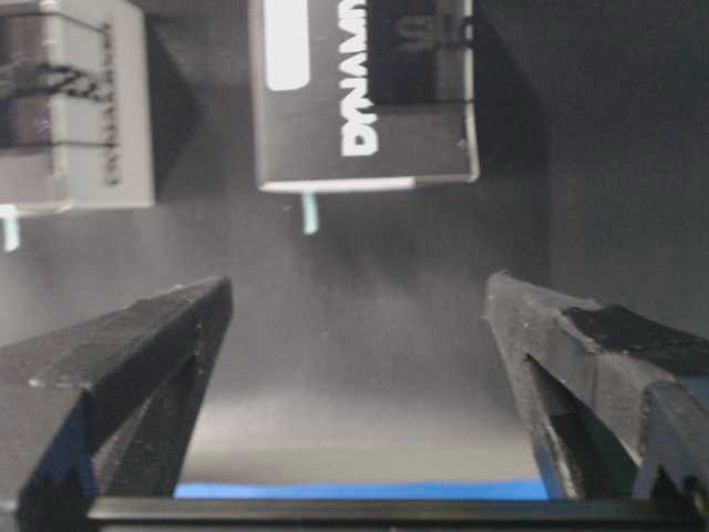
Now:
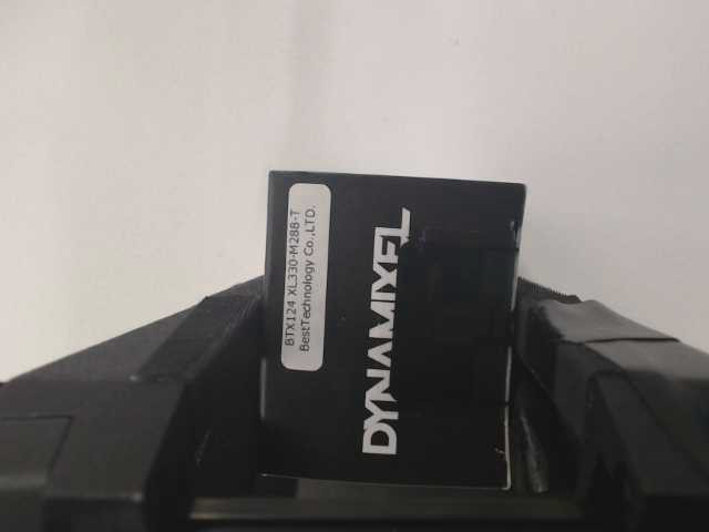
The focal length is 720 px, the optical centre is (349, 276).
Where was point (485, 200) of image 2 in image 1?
out of view
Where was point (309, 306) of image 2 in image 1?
out of view
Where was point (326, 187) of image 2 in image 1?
out of view
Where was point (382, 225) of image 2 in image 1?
out of view
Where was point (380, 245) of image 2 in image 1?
out of view
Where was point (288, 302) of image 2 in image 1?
out of view
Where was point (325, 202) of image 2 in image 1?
out of view
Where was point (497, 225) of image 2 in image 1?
out of view
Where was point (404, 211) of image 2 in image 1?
out of view
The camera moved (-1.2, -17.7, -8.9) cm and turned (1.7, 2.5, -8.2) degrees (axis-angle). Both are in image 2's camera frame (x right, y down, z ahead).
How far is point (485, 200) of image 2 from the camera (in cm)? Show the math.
In image 1: out of view, so can't triangulate
Depth by eye ≈ 13.1 cm
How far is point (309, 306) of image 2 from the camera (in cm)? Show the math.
In image 1: out of view, so can't triangulate
Depth by eye ≈ 13.4 cm
